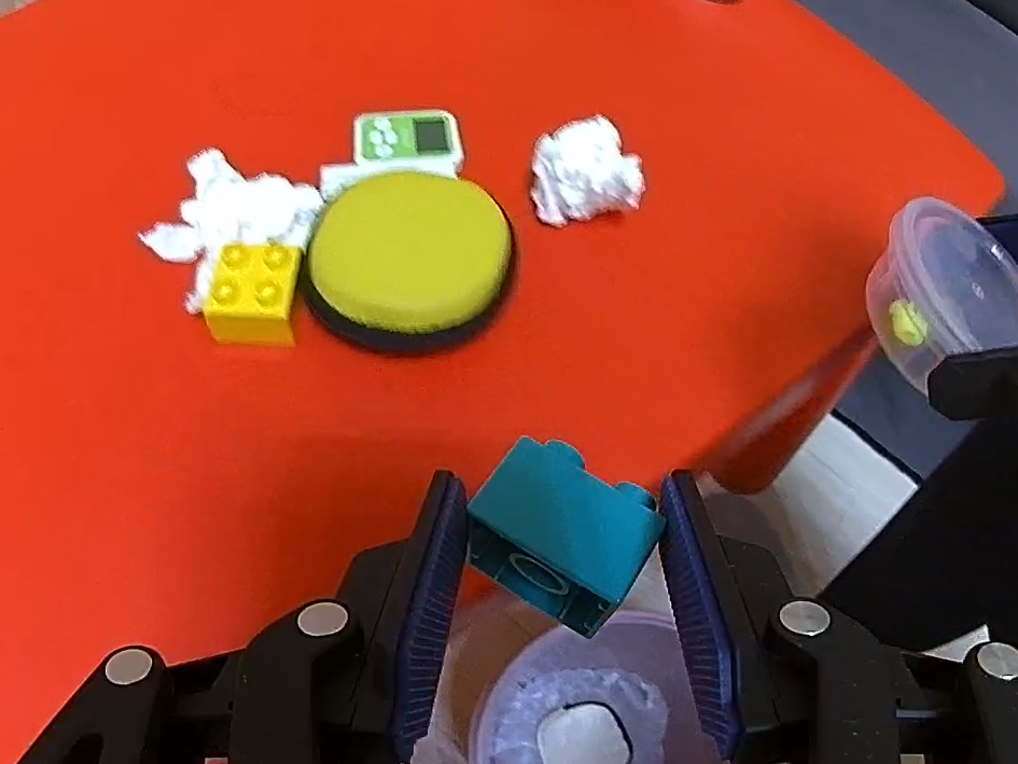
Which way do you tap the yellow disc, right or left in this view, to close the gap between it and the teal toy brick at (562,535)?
Right
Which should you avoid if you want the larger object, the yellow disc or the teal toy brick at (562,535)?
The teal toy brick
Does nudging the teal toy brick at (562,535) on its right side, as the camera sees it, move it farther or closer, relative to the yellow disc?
Closer
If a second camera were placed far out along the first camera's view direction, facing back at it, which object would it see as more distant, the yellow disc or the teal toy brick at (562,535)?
The teal toy brick
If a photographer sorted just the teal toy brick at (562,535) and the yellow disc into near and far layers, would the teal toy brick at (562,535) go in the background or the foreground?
The foreground
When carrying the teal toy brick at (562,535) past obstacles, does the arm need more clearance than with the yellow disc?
No
